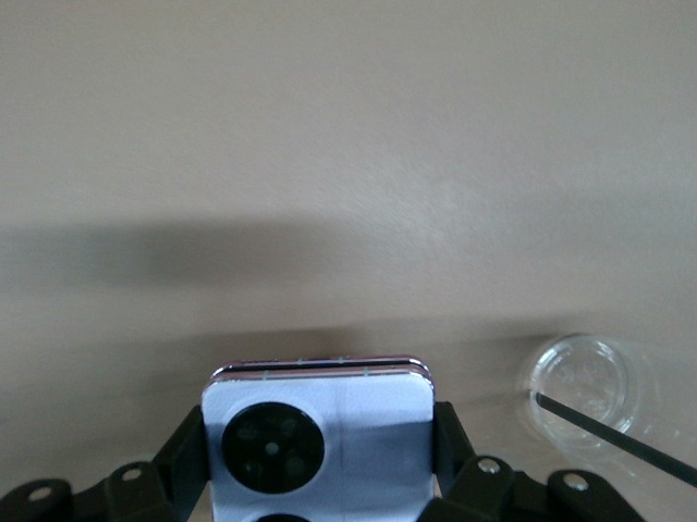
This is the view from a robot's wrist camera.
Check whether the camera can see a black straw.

Yep

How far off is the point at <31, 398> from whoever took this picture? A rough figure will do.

It's about 7 inches away.

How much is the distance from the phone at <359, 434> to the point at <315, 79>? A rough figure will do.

About 6 inches apart.

